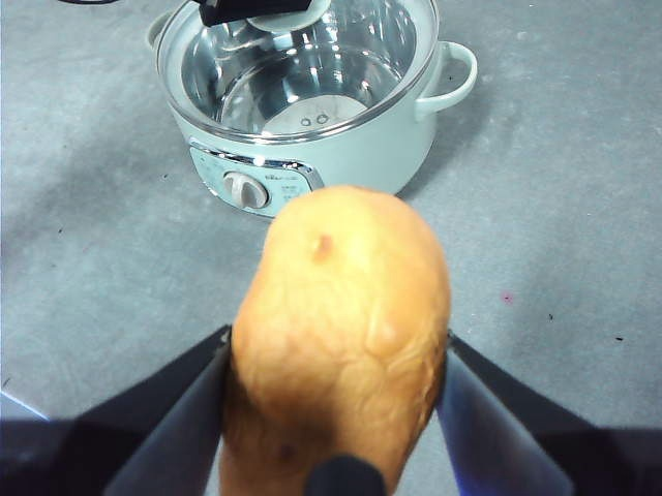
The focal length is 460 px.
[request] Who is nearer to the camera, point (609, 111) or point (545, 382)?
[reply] Point (545, 382) sits closer.
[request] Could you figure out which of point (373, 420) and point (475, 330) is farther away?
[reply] Point (475, 330) is further.
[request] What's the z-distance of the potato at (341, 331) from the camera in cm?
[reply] The depth is 9.4 centimeters.
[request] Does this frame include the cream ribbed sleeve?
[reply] No.
